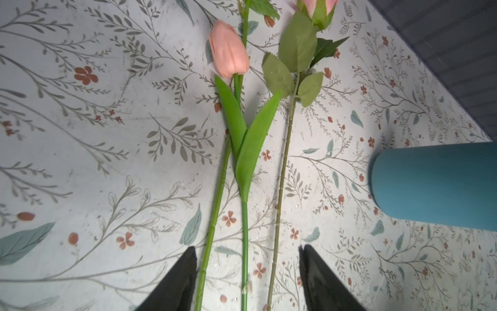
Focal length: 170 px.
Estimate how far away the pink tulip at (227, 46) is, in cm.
15.4
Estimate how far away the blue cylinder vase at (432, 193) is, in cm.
20.1
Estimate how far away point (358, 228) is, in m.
0.25
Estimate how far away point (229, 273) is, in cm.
17.0
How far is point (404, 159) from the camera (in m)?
0.23
